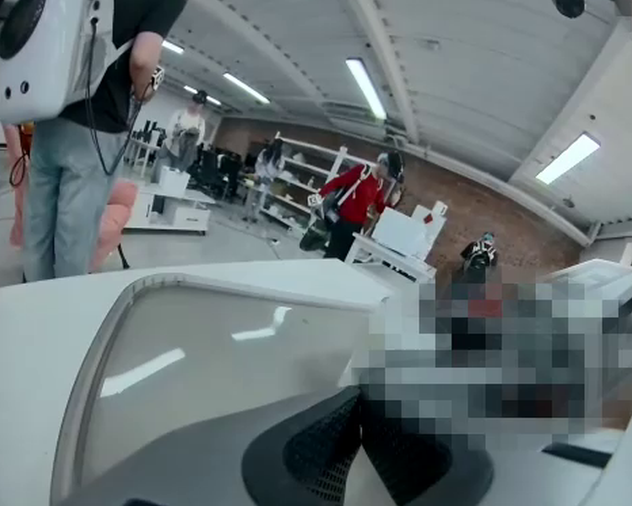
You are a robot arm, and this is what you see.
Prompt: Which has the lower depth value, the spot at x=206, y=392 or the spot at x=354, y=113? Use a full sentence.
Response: Depth-wise, of the spot at x=206, y=392 and the spot at x=354, y=113, the nearer is the spot at x=206, y=392.

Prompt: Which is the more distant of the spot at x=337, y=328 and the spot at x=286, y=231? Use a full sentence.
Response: Between the spot at x=286, y=231 and the spot at x=337, y=328, the one that lies farther from the camera is the spot at x=286, y=231.

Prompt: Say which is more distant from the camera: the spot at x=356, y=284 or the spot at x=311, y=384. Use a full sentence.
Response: Given the spot at x=356, y=284 and the spot at x=311, y=384, the farther one from the lens is the spot at x=356, y=284.

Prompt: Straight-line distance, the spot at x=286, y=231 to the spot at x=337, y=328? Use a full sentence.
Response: The spot at x=337, y=328 lies at a distance from the spot at x=286, y=231 of about 4.240 m.

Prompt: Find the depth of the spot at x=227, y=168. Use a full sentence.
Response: The depth of the spot at x=227, y=168 is 4.542 m.

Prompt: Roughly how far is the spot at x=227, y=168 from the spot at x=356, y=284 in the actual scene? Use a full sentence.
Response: The distance separating the spot at x=227, y=168 and the spot at x=356, y=284 is roughly 5.023 m.

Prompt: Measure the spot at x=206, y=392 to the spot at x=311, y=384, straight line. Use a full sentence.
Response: From the spot at x=206, y=392 to the spot at x=311, y=384 it is 0.075 m.

